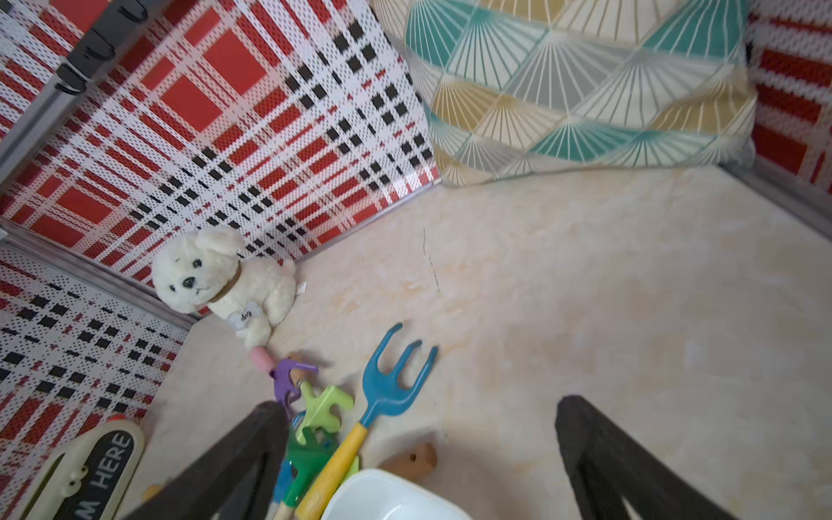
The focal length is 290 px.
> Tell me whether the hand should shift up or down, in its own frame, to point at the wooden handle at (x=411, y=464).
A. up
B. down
B. down
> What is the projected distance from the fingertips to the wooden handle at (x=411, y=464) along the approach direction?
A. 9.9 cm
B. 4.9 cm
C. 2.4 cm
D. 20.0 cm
A. 9.9 cm
